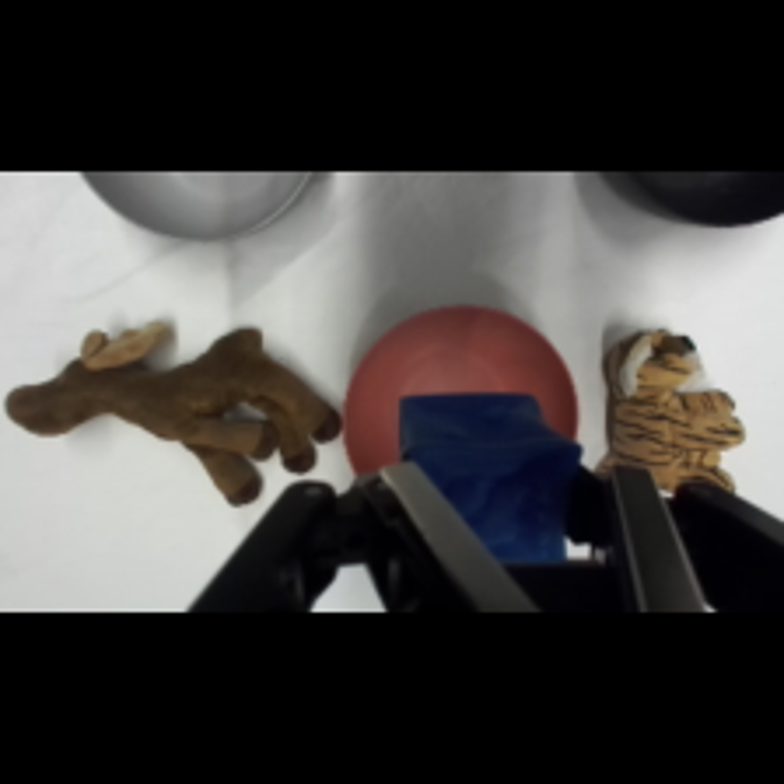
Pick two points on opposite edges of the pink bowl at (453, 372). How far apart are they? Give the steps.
Real size ≈ 16.6 cm
Edges: (344, 401), (565, 364)
Size in the image = √((565 - 344)² + (401 - 364)²) = 224 px
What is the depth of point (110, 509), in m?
0.39
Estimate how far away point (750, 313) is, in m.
0.36
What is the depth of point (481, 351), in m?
0.35
